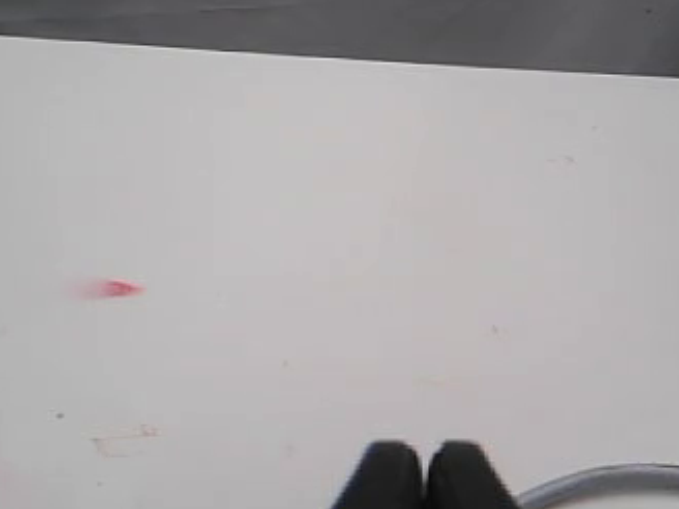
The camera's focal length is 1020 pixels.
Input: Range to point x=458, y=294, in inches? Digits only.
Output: 18.1
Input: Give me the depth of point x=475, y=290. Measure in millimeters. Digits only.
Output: 462
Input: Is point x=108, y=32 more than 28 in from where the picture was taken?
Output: Yes
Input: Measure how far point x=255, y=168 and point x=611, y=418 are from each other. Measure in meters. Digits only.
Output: 0.258
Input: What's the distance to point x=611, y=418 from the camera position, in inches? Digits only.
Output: 15.2
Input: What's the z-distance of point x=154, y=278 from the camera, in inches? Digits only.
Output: 18.8
